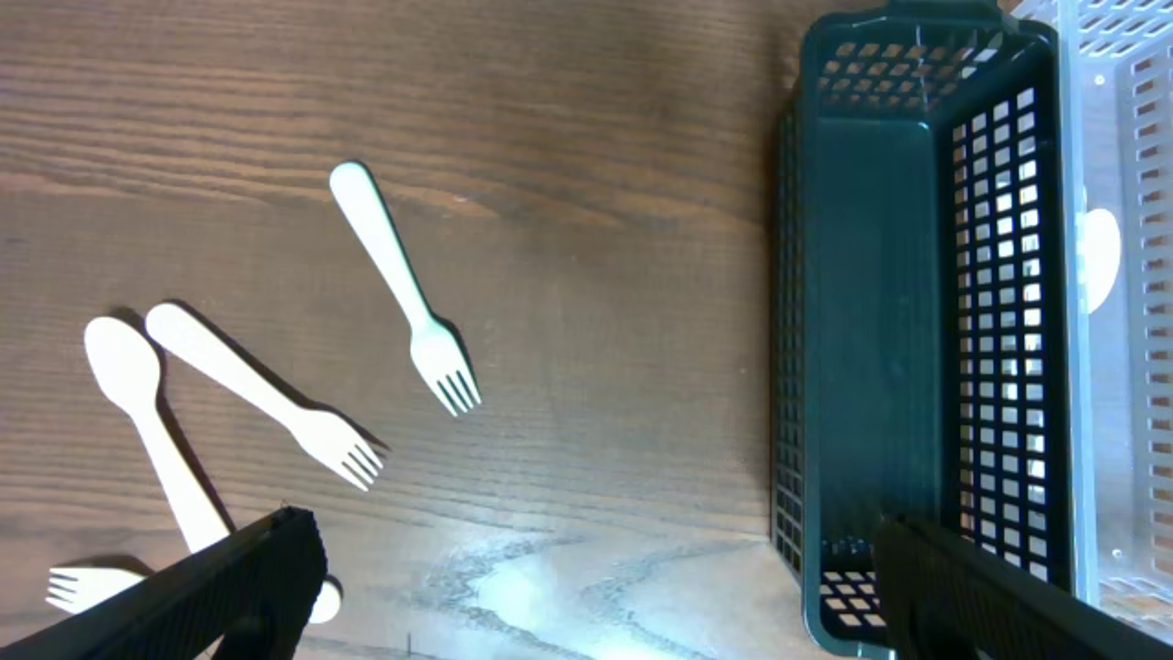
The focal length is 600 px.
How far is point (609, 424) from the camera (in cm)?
34.7
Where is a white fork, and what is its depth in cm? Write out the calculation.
Position in the image: (437, 356)
Opposite edges: (341, 164), (465, 411)
Apparent size = √((465 − 341)² + (411 − 164)²) = 276 px
True size ≈ 16.2 cm
Depth = focal length × true size ÷ apparent size = 600 × 16.2 ÷ 276 = 35.2 cm
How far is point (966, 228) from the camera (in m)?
0.336
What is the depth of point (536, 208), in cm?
35.3
